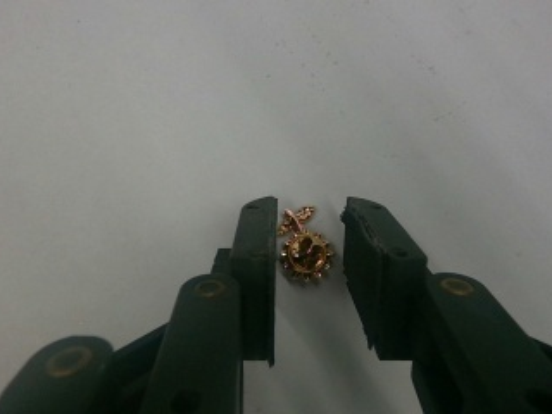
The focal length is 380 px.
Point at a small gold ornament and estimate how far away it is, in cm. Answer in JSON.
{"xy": [306, 254], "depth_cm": 9.8}
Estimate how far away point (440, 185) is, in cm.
11.5
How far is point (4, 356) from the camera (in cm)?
10.7
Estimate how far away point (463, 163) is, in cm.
11.6
